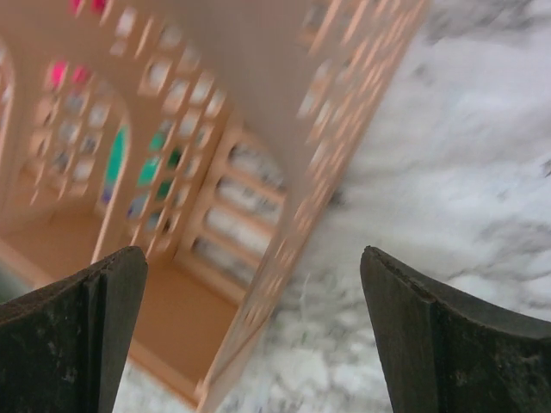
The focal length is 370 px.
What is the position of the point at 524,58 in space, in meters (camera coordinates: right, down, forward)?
(0.125, -0.074, 0.189)

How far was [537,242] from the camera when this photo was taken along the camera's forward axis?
20.0 cm

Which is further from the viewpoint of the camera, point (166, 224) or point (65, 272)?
point (166, 224)

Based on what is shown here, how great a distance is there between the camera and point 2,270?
0.35 m

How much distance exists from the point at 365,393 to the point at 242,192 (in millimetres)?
156

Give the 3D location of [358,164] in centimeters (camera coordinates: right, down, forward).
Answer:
(4.9, -2.5, 22.5)

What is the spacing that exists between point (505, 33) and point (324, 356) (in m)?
0.21

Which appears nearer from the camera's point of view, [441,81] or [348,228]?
[441,81]

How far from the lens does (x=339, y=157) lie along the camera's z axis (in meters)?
0.21

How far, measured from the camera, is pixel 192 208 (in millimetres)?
267

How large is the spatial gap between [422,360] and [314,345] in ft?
0.56

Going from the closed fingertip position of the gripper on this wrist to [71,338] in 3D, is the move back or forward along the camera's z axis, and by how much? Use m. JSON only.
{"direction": "back", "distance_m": 0.056}

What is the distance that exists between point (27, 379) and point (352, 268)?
0.19 m

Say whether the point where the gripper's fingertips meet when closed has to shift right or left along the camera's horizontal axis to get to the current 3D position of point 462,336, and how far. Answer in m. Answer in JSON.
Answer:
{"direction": "right", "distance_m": 0.046}

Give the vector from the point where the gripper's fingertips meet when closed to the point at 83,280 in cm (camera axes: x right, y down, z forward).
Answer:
(-4.5, 0.1, -4.5)

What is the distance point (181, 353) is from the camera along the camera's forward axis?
0.668 ft

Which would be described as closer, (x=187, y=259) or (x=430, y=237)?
(x=430, y=237)

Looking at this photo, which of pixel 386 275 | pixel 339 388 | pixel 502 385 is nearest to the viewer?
pixel 502 385

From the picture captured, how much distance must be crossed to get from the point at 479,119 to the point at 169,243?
209 mm

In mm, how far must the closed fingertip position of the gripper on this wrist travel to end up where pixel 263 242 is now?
105

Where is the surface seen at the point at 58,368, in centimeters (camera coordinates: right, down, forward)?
(-5.2, 3.9, 8.7)

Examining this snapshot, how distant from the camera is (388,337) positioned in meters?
0.12

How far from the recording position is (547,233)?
19.8 centimetres

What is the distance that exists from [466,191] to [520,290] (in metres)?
0.06

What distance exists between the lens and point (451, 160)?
207mm

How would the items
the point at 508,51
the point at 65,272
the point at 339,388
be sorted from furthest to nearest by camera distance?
the point at 339,388, the point at 65,272, the point at 508,51

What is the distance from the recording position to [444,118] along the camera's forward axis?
0.20m
